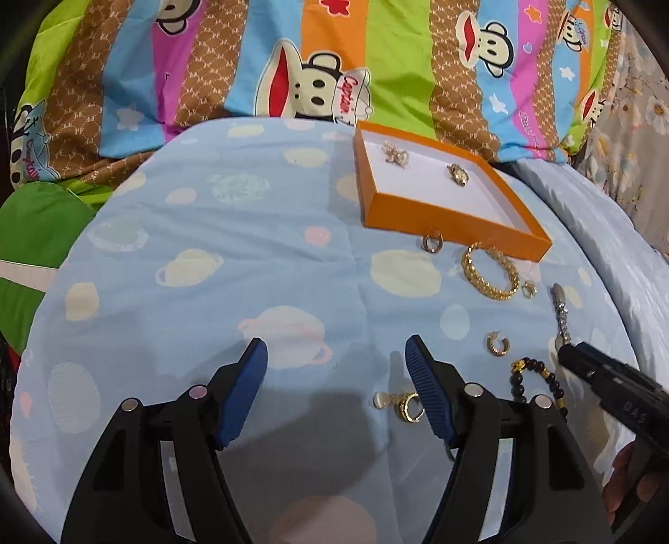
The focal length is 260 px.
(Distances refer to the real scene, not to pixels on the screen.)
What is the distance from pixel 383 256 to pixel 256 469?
0.15m

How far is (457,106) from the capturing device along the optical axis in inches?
16.47

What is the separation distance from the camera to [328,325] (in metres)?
0.14

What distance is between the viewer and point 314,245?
0.18m

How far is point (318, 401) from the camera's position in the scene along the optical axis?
112 millimetres

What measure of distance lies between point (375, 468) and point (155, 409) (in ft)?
0.32

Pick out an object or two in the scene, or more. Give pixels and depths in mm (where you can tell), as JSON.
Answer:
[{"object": "green cushion", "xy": [38, 222]}, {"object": "dark bead bracelet", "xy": [537, 383]}, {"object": "colourful striped cartoon quilt", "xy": [318, 63], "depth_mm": 348}, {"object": "gold ring", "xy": [403, 406]}, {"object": "gold chain bracelet", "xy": [489, 272]}, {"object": "orange tray", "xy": [435, 220], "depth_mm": 189}]

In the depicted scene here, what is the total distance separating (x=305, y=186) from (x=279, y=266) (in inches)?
3.86

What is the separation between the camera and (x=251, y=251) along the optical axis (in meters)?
0.16

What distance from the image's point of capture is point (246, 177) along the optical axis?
222 mm

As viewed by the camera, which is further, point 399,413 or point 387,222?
point 387,222

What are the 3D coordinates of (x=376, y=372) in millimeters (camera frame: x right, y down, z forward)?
(22, 52, 126)

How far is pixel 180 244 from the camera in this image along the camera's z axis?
0.16 m

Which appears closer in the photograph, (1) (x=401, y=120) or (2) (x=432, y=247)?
(2) (x=432, y=247)

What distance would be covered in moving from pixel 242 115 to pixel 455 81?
44.3cm

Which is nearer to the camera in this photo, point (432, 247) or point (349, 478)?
point (349, 478)

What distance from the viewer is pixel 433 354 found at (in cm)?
13.7

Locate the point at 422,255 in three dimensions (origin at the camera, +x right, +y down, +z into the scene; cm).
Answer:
(6.7, -1.3, 18.8)
